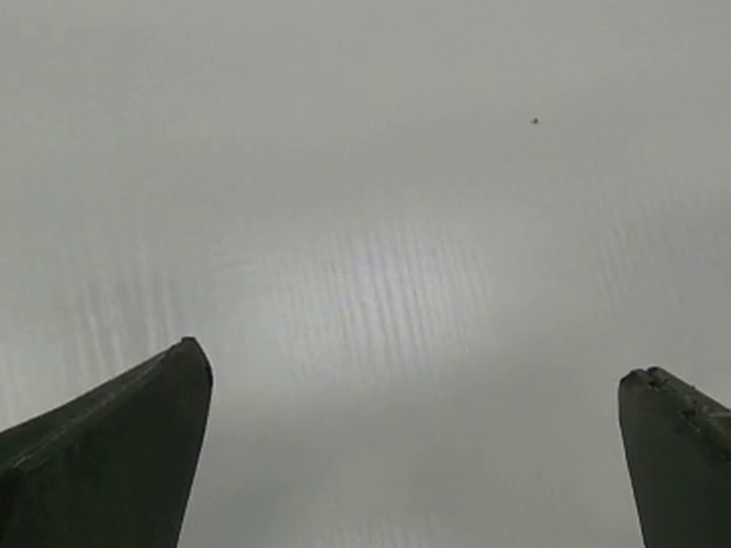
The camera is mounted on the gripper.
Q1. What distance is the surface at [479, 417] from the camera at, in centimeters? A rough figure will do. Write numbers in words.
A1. twenty-eight centimetres

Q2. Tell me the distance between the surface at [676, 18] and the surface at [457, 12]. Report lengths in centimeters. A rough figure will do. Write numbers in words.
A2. twelve centimetres

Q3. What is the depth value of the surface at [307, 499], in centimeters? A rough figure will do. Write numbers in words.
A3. twenty-six centimetres

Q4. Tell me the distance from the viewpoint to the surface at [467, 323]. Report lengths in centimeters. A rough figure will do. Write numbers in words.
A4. twenty-nine centimetres

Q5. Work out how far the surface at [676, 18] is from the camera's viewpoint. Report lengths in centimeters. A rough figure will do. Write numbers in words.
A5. thirty-six centimetres

